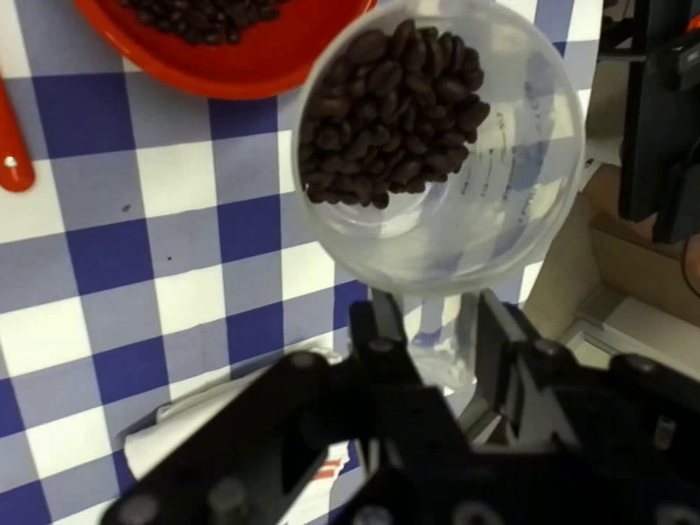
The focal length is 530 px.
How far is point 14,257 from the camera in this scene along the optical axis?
0.908 ft

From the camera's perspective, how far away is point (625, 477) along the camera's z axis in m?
0.081

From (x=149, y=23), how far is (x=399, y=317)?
20.4cm

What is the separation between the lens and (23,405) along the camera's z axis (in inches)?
12.12

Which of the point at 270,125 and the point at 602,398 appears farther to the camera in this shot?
the point at 270,125

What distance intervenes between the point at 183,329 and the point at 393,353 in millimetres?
250

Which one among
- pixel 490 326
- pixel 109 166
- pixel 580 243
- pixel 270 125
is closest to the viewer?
pixel 490 326

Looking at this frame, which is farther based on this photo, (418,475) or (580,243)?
(580,243)

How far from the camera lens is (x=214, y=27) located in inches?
10.87

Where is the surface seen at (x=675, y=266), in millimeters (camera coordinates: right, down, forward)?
(1136, 14, 1914)

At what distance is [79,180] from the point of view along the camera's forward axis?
0.918ft

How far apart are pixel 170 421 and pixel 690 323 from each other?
230.9 cm

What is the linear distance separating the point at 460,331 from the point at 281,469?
0.255 feet

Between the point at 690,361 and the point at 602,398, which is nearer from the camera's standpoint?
the point at 602,398

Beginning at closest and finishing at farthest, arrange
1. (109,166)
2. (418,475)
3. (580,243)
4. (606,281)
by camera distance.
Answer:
(418,475), (109,166), (580,243), (606,281)

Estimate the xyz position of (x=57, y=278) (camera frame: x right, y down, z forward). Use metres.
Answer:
(-0.162, 0.009, 0.292)

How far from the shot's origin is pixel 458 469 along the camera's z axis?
0.083 m

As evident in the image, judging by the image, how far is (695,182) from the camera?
0.605m

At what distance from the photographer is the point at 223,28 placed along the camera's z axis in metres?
0.279

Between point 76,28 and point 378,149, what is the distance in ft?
0.585

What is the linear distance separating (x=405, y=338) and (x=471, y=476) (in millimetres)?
56

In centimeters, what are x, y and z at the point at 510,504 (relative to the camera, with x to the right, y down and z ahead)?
(2.4, 3.6, 8.0)

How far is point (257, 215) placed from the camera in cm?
34.3
